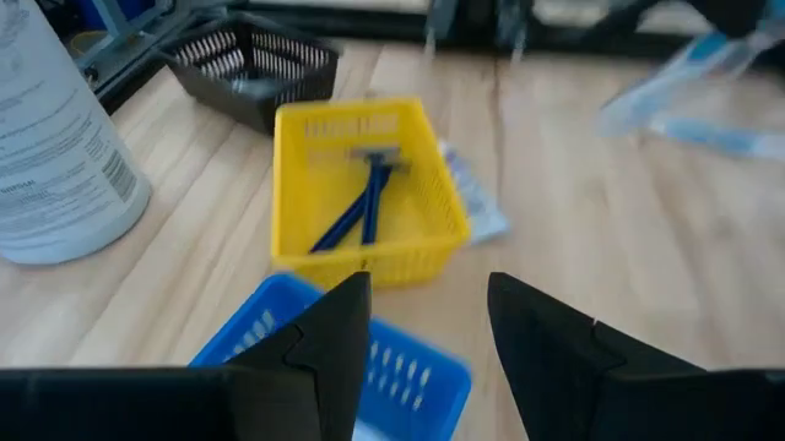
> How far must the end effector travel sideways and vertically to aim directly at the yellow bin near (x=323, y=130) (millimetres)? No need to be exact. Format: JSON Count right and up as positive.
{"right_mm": -69, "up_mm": 17}
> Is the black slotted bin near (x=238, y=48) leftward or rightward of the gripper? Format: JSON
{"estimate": "left"}
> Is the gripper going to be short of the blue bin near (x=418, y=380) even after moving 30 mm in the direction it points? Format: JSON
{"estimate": true}
